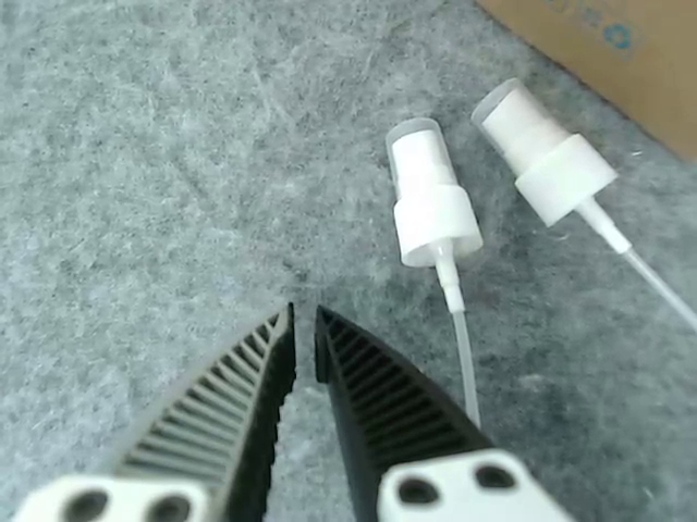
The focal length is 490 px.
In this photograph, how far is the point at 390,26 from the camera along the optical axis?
0.502 ft

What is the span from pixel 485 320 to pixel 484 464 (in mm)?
63

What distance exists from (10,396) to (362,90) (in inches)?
5.56

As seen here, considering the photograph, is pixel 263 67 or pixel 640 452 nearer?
pixel 640 452

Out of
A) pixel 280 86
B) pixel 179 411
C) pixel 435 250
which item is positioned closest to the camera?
pixel 179 411

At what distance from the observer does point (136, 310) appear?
14.8cm

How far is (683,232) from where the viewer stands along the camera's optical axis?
132 millimetres

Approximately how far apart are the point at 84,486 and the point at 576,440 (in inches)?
4.43

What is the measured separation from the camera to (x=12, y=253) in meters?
0.156

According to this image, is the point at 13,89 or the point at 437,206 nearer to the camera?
the point at 437,206

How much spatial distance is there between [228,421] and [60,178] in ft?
0.372

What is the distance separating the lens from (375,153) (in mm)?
146

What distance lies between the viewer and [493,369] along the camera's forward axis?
0.132 metres

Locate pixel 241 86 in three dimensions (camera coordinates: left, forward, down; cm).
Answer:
(3.4, 15.6, -5.7)

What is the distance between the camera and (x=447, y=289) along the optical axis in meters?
0.121

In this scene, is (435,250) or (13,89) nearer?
(435,250)

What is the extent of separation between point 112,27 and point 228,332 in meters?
0.111

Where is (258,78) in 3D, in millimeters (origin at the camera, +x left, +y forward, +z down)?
(28, 156, -60)

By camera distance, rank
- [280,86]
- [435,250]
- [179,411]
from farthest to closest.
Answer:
[280,86] → [435,250] → [179,411]

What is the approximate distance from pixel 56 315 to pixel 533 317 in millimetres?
141

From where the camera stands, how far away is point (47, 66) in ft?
0.545

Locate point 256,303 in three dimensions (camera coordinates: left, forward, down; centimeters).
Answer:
(2.7, 14.4, 1.1)

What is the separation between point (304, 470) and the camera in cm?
13.4
